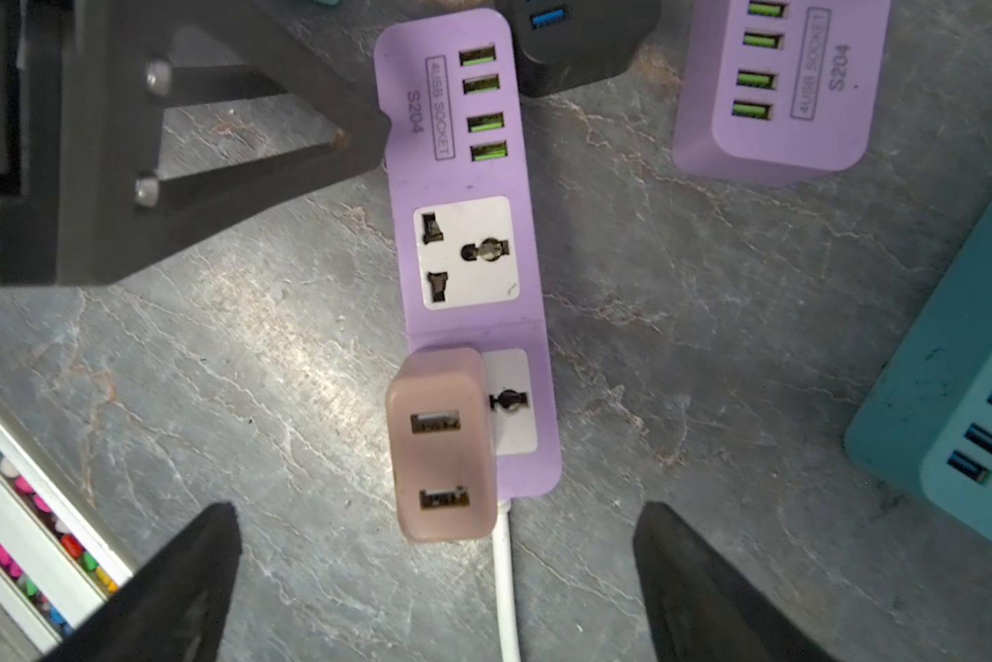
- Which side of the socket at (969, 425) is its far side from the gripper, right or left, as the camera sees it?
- Right
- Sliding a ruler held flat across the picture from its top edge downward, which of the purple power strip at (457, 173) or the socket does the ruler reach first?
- The purple power strip
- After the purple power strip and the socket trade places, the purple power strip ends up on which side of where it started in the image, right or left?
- Right
